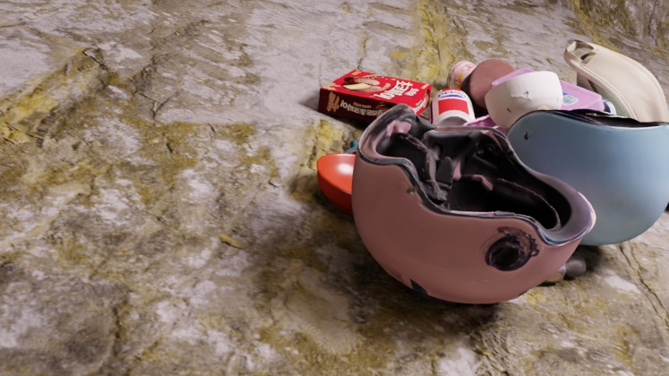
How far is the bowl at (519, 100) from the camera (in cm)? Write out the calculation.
Edges: (486, 109), (559, 81)
Actual span ≈ 10.5 cm
Apparent span = √((559 − 486)² + (109 − 81)²) = 78 px
Focal length ≈ 820 px
Distance from the camera = focal length × actual span / apparent span = 820 × 10.5 / 78 = 110.4 cm
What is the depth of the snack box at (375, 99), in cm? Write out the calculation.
Edges: (319, 89), (427, 108)
Actual span ≈ 16.8 cm
Apparent span = √((427 − 319)² + (108 − 89)²) = 110 px
Distance from the camera = focal length × actual span / apparent span = 820 × 16.8 / 110 = 125.2 cm
